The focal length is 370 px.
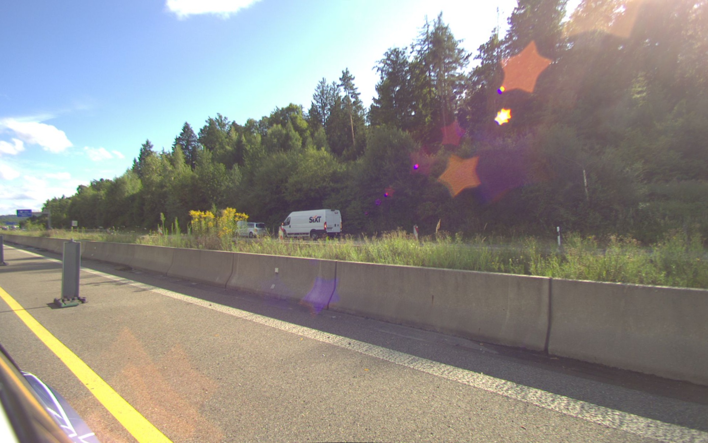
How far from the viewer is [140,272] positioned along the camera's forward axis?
12405mm

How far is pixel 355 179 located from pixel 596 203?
20783 millimetres

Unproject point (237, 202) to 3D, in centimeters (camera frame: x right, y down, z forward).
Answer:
(-1391, -212, 4600)

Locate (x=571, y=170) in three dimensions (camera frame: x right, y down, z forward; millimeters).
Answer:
(15157, -3287, 24963)

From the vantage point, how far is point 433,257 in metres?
6.06

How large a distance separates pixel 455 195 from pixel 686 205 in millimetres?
13518

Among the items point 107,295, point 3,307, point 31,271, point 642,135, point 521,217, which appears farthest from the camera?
point 642,135

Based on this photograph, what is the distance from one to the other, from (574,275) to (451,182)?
85.6 feet

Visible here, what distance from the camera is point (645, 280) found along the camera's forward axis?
3.91 m

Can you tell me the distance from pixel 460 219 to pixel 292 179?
17342mm

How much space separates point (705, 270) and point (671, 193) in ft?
81.8

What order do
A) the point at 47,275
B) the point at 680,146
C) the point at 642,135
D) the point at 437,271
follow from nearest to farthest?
the point at 437,271 → the point at 47,275 → the point at 680,146 → the point at 642,135

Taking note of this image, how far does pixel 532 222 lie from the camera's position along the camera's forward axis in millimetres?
24917

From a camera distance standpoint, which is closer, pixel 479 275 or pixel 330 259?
pixel 479 275

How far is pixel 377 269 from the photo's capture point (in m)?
5.93

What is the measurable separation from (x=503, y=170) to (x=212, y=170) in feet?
162

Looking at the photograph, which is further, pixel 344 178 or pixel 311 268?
pixel 344 178

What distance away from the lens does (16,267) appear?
1482 centimetres

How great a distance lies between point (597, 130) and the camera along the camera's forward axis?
43.2m

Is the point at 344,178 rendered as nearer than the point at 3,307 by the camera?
No

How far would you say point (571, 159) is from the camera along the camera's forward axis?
24943 millimetres

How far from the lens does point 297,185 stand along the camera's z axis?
37902 millimetres

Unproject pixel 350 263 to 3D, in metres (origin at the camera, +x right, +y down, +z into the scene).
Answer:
(0.04, 0.72, 6.36)
